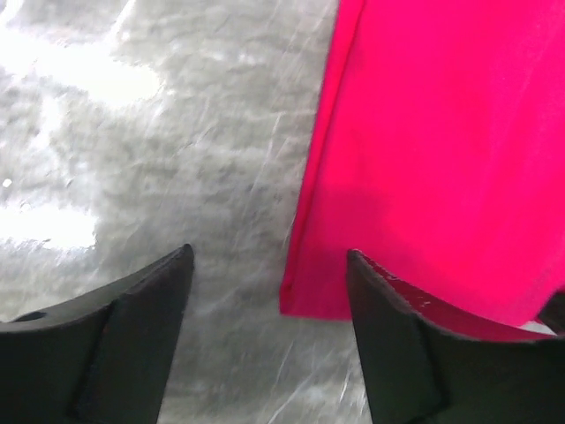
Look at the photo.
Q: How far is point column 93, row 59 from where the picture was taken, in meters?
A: about 0.129 m
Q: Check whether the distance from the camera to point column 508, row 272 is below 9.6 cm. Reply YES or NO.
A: NO
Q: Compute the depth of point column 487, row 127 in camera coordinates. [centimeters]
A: about 18.1 cm
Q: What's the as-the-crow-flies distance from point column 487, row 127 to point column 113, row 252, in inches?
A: about 7.6 in
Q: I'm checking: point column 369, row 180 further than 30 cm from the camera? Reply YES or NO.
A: NO
